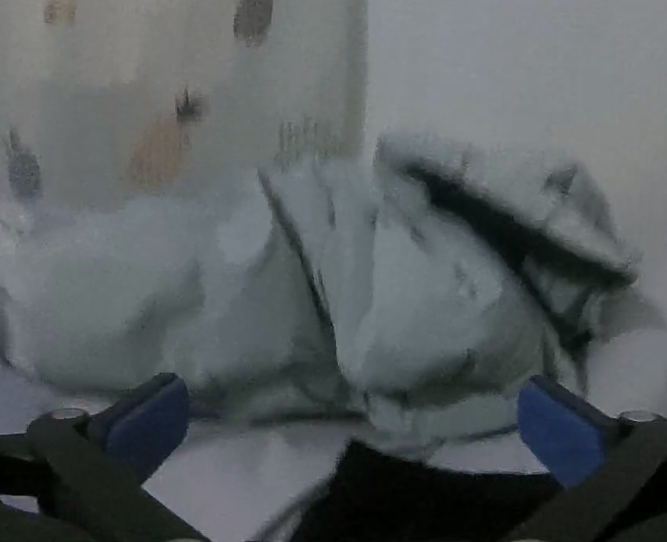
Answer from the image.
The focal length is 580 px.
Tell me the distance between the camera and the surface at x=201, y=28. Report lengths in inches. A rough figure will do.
38 inches
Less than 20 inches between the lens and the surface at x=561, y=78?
No
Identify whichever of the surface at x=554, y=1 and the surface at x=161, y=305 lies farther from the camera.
The surface at x=554, y=1
